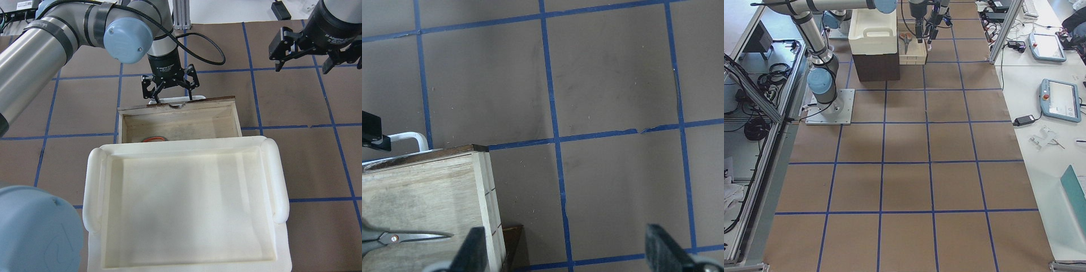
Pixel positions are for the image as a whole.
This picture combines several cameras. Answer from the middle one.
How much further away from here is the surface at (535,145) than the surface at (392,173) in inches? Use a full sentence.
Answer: The depth offset of the surface at (535,145) relative to the surface at (392,173) is 5.2 inches.
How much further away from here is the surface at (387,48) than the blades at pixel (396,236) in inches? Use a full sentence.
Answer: The depth offset of the surface at (387,48) relative to the blades at pixel (396,236) is 5.2 inches.
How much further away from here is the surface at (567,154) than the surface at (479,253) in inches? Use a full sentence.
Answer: The depth offset of the surface at (567,154) relative to the surface at (479,253) is 14.4 inches.
